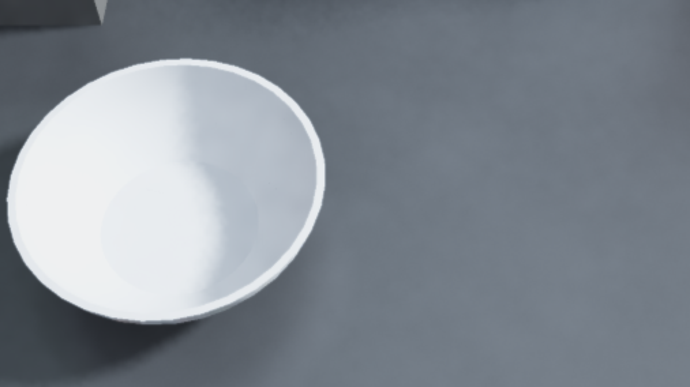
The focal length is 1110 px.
Operator: Please give distance of the surface at (33, 179) from the bowl near (167, 191). (Unit: m) Answer in a sentence.
Robot: The segment joining the surface at (33, 179) and the bowl near (167, 191) has a length of 0.057 meters.
Operator: What's the distance from my viewpoint to the surface at (62, 135) (m)? Answer in a sentence.
Robot: The surface at (62, 135) is at a depth of 0.463 meters.
Operator: Tell me the distance from the viewpoint to the bowl near (167, 191). (Unit: m) Answer in a sentence.
Robot: From the lens, the bowl near (167, 191) is about 0.476 meters away.
Operator: In this picture, how far from the camera is the surface at (296, 23) (m)? Answer in a sentence.
Robot: The distance between the lens and the surface at (296, 23) is 0.534 meters.
Operator: How distant is the surface at (224, 120) from the surface at (465, 220) (m)? Answer in a sentence.
Robot: Measured point to point, the surface at (465, 220) and the surface at (224, 120) are 0.112 meters apart.
Operator: What's the z-distance of the surface at (224, 120) from the camera (m)? Answer in a sentence.
Robot: The surface at (224, 120) appears at a camera distance of 0.481 meters.
Operator: How far is the surface at (465, 220) from me, looking through this camera (m)? Answer in a sentence.
Robot: The range from the camera to the surface at (465, 220) is 0.468 meters.
Operator: camera to the surface at (307, 97) distance pls
(Unit: m) Answer in a sentence.
Robot: In camera coordinates, the surface at (307, 97) has a depth of 0.508 meters.
